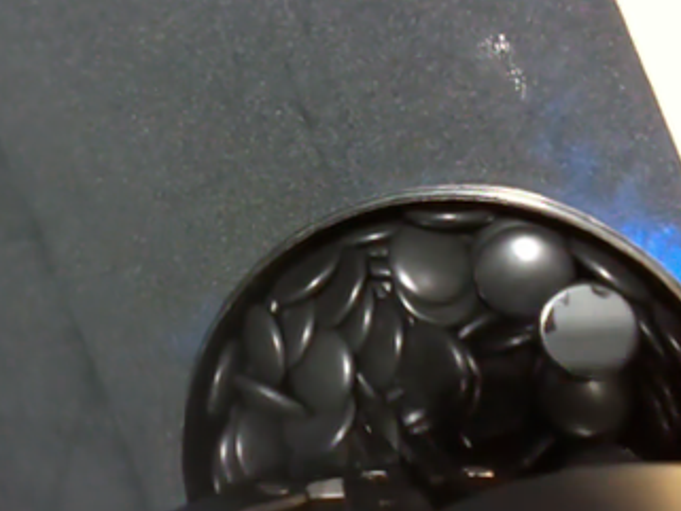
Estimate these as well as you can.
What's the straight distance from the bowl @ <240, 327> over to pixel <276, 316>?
0.9 cm or so.

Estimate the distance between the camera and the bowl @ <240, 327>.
I'd estimate 23.7 cm.

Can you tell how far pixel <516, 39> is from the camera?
Depth: 26.3 cm.

